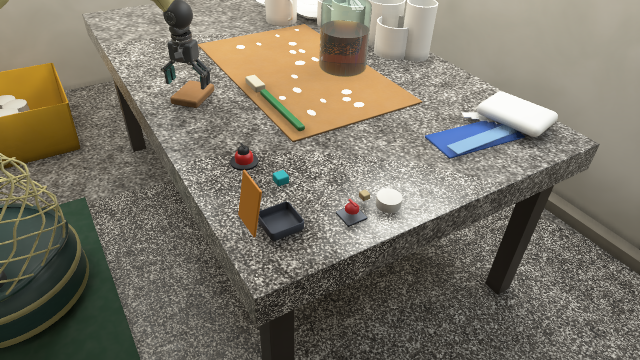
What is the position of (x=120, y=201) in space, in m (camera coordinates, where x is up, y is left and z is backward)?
(-0.105, 0.976, -2.315)

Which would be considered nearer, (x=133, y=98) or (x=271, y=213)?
(x=271, y=213)

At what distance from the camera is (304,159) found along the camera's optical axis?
1381mm

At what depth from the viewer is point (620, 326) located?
1.842 metres

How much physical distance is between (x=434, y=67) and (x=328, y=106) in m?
0.556

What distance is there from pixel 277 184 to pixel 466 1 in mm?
1777

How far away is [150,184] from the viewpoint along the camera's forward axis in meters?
2.424

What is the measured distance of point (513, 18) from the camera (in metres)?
2.278

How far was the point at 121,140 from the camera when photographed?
2.725 m

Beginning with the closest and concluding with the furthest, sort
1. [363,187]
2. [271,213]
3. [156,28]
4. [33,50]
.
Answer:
[271,213] < [363,187] < [156,28] < [33,50]

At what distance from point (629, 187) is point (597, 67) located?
535mm

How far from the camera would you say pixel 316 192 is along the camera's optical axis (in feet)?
4.152

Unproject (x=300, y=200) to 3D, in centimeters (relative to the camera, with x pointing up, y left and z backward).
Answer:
(-5.4, 5.1, -123.8)

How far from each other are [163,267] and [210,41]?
98.3 cm

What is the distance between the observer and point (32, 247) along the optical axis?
5.810 feet

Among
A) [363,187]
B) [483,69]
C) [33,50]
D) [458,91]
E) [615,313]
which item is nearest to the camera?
[363,187]

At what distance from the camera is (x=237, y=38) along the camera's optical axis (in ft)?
6.714

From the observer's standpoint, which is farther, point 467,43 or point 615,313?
point 467,43

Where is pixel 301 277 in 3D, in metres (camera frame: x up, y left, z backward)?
(-0.214, 0.041, -1.037)

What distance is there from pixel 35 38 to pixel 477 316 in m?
2.936

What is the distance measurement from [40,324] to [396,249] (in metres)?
1.357

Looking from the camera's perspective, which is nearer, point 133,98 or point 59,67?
point 133,98

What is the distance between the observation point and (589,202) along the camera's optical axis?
7.313 feet
